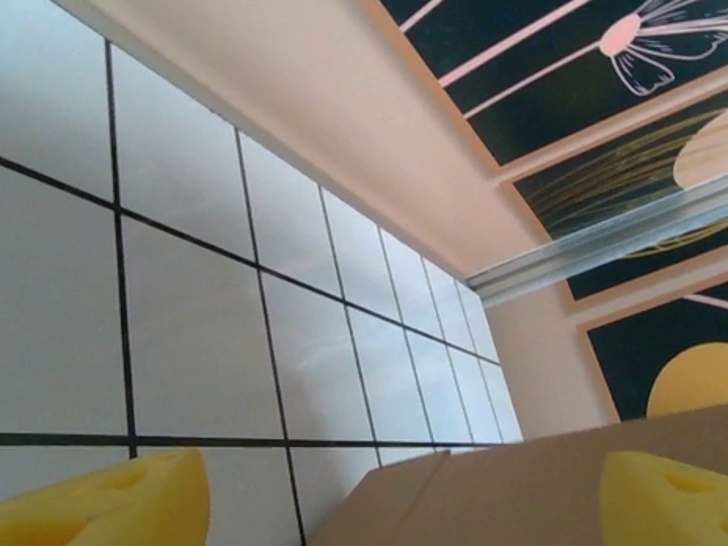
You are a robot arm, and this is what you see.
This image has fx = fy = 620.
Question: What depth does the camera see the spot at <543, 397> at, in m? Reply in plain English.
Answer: I'd say 0.813m.

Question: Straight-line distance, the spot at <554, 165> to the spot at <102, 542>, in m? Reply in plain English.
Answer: 0.619m or so.

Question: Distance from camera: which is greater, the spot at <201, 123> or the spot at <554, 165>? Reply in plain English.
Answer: Farther: the spot at <554, 165>

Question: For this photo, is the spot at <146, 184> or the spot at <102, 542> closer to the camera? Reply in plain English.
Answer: The closer one is the spot at <102, 542>.

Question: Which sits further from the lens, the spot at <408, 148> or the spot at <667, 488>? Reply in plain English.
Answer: I think the spot at <408, 148>.

